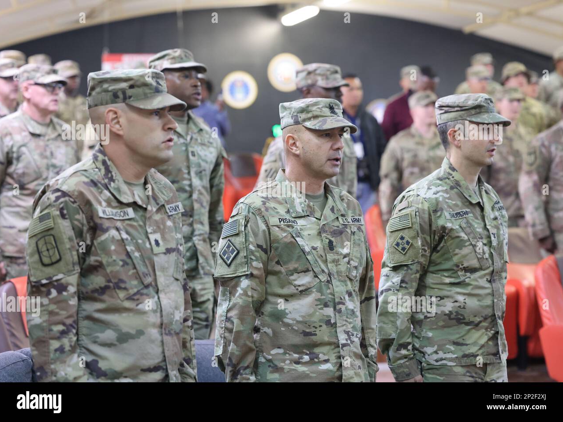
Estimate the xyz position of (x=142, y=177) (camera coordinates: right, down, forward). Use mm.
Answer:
(-448, -110, 2354)

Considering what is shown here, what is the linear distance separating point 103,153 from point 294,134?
724mm

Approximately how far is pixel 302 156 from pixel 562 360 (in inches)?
107

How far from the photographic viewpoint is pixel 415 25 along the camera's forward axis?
13742mm

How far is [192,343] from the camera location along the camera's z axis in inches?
96.6

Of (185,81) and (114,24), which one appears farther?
(114,24)

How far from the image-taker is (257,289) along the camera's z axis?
97.3 inches

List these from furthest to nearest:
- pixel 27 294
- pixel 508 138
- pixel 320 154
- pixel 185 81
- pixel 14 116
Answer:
pixel 508 138, pixel 14 116, pixel 185 81, pixel 320 154, pixel 27 294

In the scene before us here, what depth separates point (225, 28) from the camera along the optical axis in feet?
40.9

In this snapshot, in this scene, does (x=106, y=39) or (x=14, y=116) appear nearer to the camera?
(x=14, y=116)

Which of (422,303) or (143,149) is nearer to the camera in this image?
(143,149)

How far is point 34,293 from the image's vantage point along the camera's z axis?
81.0 inches

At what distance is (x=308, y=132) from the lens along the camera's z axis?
2.64 m

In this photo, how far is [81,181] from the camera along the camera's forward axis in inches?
85.3

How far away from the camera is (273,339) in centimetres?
248

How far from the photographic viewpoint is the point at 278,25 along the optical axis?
1282 centimetres

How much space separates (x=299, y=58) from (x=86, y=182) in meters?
11.1

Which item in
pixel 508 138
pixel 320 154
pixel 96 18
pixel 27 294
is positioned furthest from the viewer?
pixel 96 18

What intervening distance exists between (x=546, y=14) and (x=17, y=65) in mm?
9097

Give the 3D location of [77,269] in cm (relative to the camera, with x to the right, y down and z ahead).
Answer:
(-58, 17, 207)

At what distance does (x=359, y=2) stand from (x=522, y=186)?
785cm

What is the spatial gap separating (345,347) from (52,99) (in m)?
3.33

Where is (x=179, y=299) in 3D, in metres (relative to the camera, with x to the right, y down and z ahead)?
(-0.33, 0.28, 2.33)
